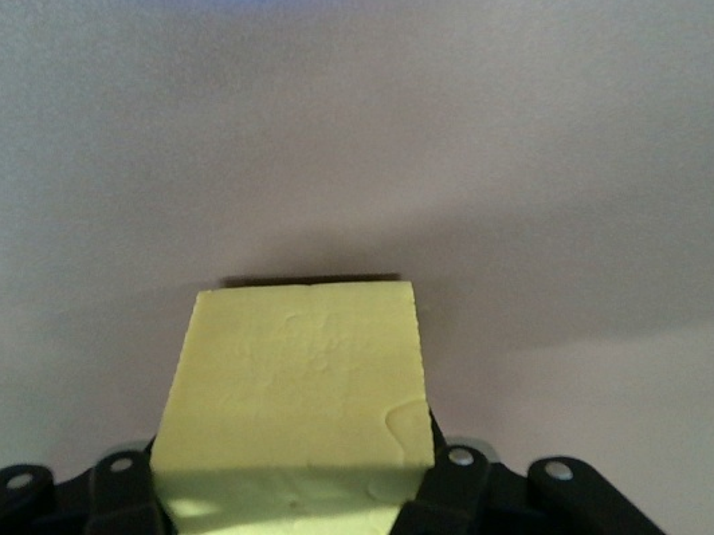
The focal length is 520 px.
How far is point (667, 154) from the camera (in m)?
0.13
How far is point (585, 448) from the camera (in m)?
0.20
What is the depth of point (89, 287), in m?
0.16
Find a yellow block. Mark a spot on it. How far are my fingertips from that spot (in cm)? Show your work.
Where the fingertips would meet: at (307, 404), depth ≈ 16.4 cm
Yellow block: at (294, 428), depth ≈ 11.4 cm
Ahead = object depth − fingertip depth = 11.4 − 16.4 = -5.0 cm
Right of the fingertips ≈ 0.0 cm
Down from the fingertips ≈ -1.3 cm
Total distance = √(ahead² + right² + down²) = √((-5.0)² + 0.0² + (-1.3)²) = 5.2 cm
